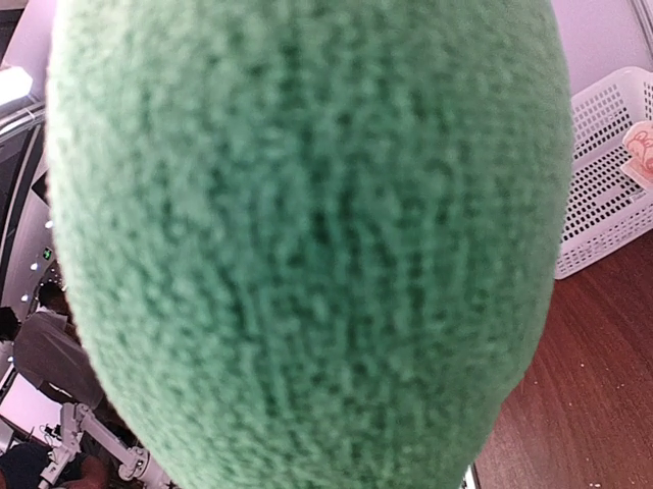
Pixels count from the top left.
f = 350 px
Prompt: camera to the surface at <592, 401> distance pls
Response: 27.6 centimeters.

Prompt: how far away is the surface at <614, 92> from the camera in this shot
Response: 39.5 centimeters.

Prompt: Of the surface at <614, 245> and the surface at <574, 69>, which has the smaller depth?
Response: The surface at <614, 245>.

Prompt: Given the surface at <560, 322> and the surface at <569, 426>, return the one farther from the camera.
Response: The surface at <560, 322>.

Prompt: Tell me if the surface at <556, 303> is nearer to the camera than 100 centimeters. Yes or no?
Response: Yes.

